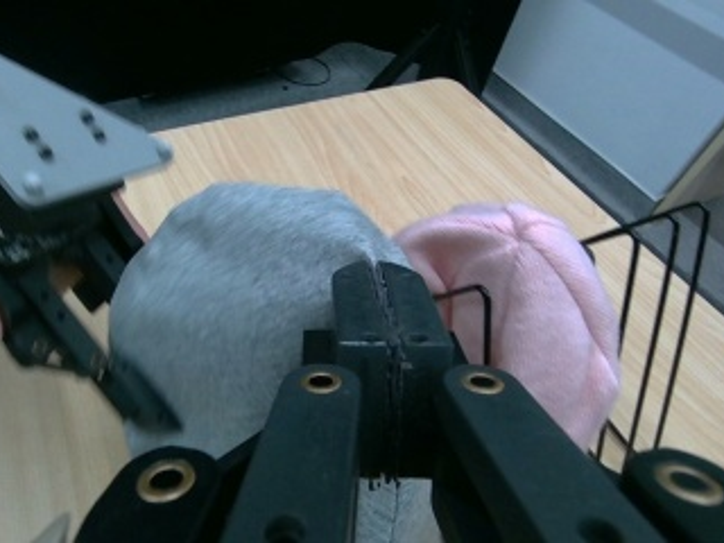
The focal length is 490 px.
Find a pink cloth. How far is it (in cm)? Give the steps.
Position in the image: (501, 247)
Endpoints: (456, 209), (615, 397)
Size in the image = sqrt((615 - 456)^2 + (397 - 209)^2) = 246 px
True size ≈ 10.8 cm
Distance = focal length * true size / size in the image = 490 * 10.8 / 246 = 21.5 cm
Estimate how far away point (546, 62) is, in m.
1.56
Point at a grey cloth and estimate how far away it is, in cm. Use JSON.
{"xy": [225, 290], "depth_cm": 16.8}
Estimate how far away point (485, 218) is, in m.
0.21
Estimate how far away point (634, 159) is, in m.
1.41
